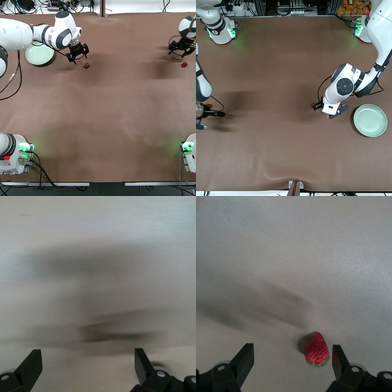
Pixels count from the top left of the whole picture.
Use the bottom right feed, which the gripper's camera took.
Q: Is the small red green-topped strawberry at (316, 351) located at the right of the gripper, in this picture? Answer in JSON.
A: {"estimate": true}
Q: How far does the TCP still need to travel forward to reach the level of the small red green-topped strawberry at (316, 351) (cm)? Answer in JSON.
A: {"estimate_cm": 2.2}
